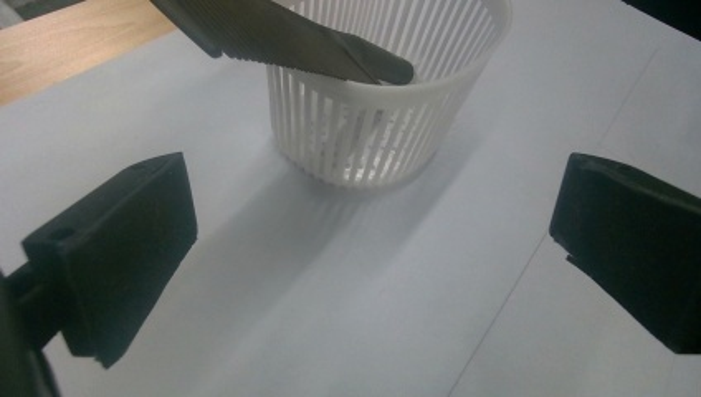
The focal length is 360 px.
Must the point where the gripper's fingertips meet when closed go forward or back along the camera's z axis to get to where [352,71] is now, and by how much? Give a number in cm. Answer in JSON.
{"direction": "forward", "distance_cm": 4.7}

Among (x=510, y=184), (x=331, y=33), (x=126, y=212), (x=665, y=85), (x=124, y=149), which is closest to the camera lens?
(x=126, y=212)

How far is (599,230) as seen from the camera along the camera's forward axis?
75 millimetres

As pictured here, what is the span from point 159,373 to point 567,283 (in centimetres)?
22.8

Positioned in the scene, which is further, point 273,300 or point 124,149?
point 124,149

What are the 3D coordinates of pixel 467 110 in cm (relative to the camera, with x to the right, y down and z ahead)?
(9.1, -6.9, 28.0)

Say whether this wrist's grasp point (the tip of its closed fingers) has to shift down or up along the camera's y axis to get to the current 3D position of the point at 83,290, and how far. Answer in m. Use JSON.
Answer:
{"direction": "down", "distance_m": 0.019}

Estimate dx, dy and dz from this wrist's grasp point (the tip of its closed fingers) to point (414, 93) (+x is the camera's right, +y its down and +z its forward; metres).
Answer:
(0.021, -0.038, 0.037)

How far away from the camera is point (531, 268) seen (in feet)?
0.719

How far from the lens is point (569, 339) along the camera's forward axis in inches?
7.87

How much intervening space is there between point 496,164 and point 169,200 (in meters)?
0.233

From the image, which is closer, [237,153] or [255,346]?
[255,346]

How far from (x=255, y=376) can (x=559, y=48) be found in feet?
1.237

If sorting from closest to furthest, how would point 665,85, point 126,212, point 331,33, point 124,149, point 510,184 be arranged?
point 126,212
point 331,33
point 124,149
point 510,184
point 665,85

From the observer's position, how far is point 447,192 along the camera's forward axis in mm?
237

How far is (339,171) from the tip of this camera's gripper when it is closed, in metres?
0.099

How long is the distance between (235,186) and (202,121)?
55 millimetres

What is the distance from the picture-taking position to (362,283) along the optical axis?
0.198m

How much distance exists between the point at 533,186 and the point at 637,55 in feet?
0.766

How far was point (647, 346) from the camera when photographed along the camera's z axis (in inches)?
8.08

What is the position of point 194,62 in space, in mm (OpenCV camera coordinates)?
(-114, -100, 260)

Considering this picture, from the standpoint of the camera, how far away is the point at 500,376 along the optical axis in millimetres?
185

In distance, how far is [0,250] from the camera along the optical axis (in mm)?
178

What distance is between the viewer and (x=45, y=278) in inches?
2.06

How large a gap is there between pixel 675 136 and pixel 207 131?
1.237 feet

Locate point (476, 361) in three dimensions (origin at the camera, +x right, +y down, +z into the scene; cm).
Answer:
(6.6, 8.5, 18.7)

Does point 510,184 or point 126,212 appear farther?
point 510,184
